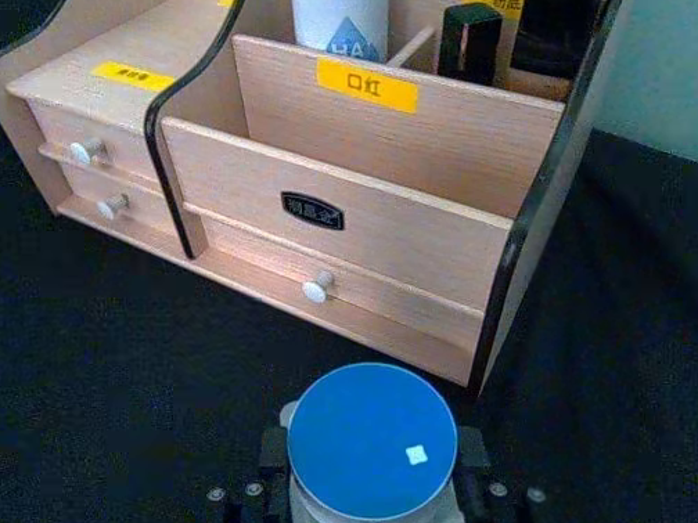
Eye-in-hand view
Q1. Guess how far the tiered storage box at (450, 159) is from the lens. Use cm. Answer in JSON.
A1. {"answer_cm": 24.6}

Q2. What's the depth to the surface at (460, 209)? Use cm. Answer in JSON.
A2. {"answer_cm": 19.2}

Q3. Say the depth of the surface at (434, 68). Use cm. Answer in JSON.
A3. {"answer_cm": 28.6}

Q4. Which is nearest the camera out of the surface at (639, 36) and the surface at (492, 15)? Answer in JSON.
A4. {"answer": "surface at (492, 15)"}

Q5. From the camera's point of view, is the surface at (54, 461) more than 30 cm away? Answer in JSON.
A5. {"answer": false}

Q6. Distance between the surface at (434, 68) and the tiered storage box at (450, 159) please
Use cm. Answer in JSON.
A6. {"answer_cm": 6.7}

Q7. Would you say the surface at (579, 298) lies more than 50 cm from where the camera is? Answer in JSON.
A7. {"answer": false}

